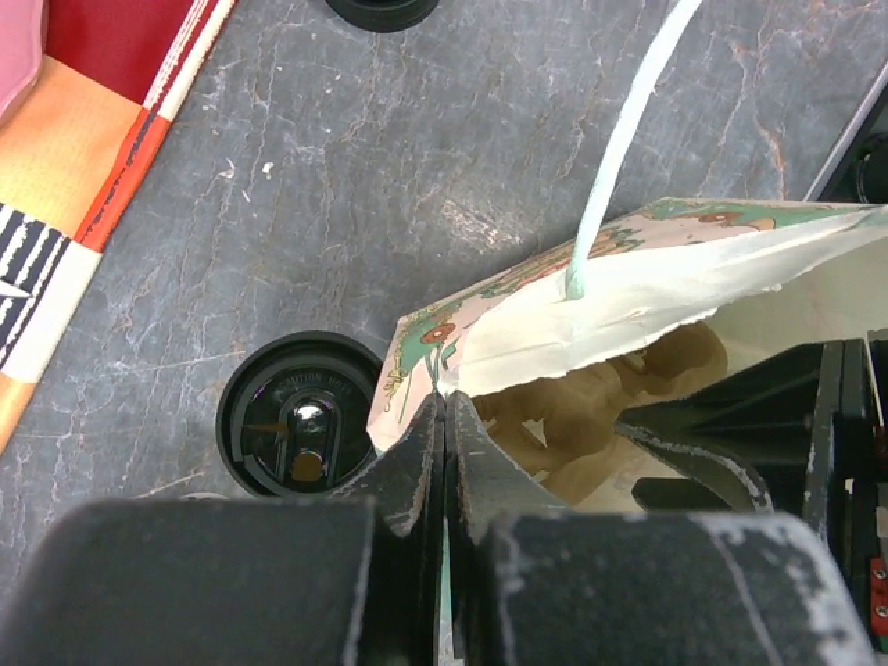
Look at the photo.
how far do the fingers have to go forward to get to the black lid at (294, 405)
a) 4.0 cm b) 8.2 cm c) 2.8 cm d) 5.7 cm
d)

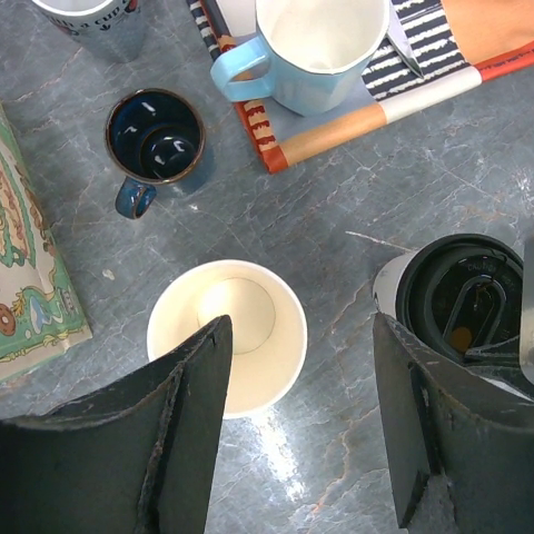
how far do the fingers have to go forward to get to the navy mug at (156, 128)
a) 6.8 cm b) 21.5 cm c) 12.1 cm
b)

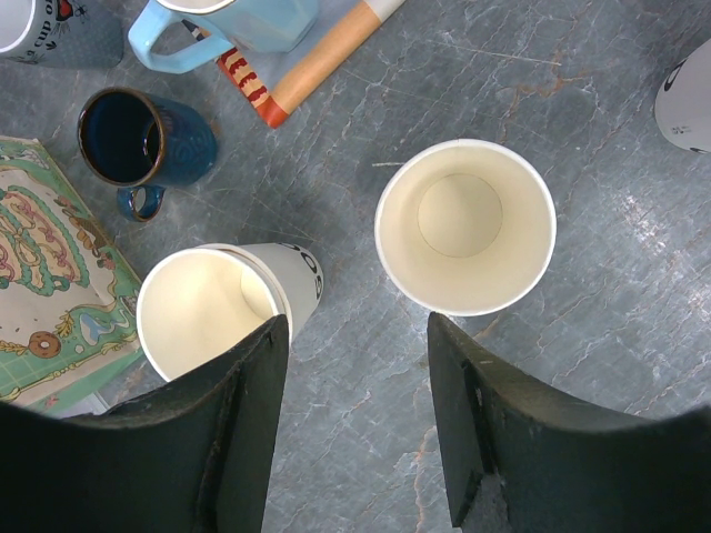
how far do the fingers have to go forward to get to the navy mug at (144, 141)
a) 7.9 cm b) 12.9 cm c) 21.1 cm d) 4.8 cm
c)

